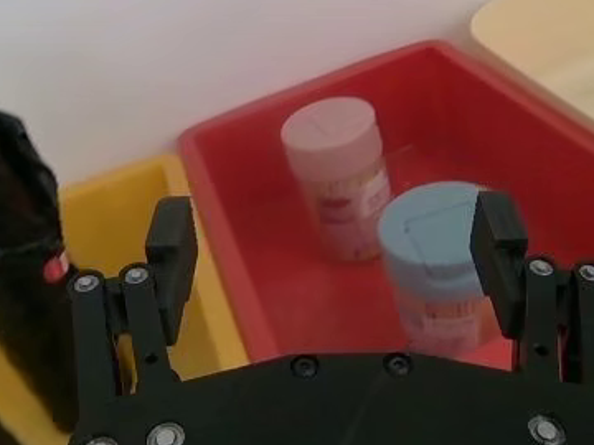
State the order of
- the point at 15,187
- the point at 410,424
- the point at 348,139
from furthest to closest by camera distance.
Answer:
the point at 348,139, the point at 15,187, the point at 410,424

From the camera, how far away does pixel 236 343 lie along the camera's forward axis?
0.824ft

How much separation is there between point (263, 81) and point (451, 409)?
1.061 feet

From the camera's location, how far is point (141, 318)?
0.147 meters

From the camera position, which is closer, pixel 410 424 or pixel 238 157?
pixel 410 424

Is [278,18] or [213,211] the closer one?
[213,211]

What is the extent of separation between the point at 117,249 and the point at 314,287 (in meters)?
0.123

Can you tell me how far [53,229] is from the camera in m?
0.275

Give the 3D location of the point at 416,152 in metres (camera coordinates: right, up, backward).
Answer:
(0.082, 0.048, -0.440)

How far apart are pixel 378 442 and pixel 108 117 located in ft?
1.015

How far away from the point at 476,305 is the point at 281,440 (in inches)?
6.24

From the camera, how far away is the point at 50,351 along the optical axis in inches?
11.60

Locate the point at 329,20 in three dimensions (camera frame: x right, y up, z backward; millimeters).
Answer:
(21, 129, -404)

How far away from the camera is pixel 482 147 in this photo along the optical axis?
0.388 metres

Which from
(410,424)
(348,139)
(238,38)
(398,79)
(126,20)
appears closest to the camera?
(410,424)

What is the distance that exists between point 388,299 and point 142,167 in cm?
15.9

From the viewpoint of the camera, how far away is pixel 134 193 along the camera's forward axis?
381mm

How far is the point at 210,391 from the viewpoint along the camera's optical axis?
0.117m

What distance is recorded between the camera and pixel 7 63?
0.338 metres

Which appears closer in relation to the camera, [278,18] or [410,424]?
[410,424]

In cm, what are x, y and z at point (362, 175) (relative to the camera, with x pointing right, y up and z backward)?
(3.4, 2.5, -33.5)

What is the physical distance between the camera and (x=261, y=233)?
1.345 feet
